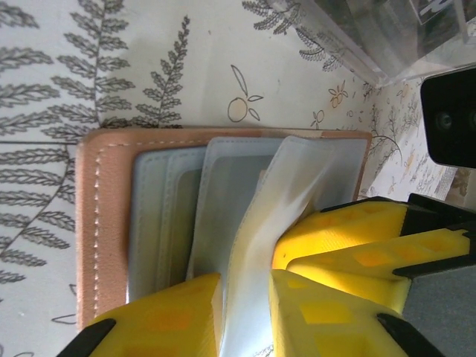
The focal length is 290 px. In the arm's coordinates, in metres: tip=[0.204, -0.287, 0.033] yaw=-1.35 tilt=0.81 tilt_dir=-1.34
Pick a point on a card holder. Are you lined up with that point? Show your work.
Card holder: pixel (159, 170)
Where the gripper would land, going straight down: (219, 266)
Offset right in the picture ≈ -0.015 m
Offset up in the picture ≈ 0.041 m
Picture right, in the arm's axes = (cos(yaw), sin(yaw)) = (cos(-1.35), sin(-1.35)) = (0.219, -0.976)
Picture up, in the arm's axes = (-sin(yaw), cos(yaw)) = (0.976, 0.219)
Move = offset right * picture right + offset up * picture up = -0.015 * (0.219, -0.976) + 0.041 * (0.976, 0.219) = (0.037, 0.024) m
New position = tip + move = (0.204, -0.287) + (0.037, 0.024) = (0.241, -0.263) m
Distance to move = sqrt(0.037^2 + 0.024^2) = 0.044 m
Lined up (within 0.02 m)? 0.044 >= 0.02, so no
